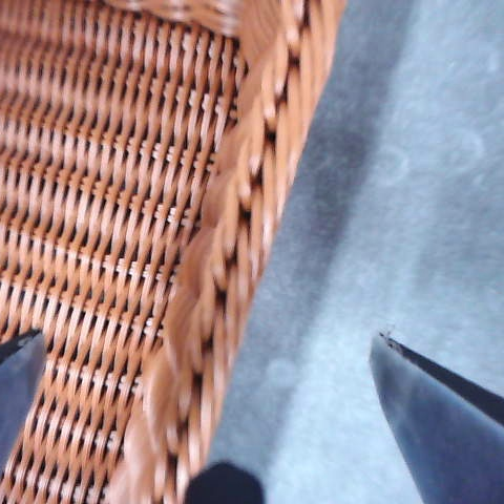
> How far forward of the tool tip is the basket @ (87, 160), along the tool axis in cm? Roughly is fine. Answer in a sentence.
Depth-wise, along the approach, the basket lies in front of the fingers by 7 cm.
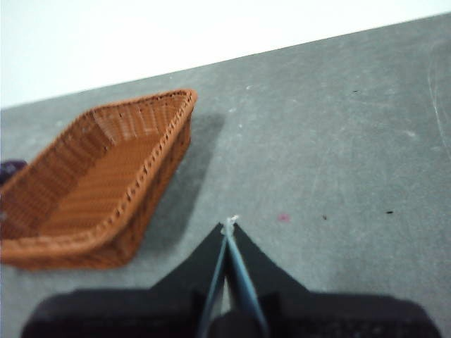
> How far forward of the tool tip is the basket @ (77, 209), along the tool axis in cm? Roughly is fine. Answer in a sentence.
Depth-wise, along the approach, the basket lies in front of the fingers by 22 cm.
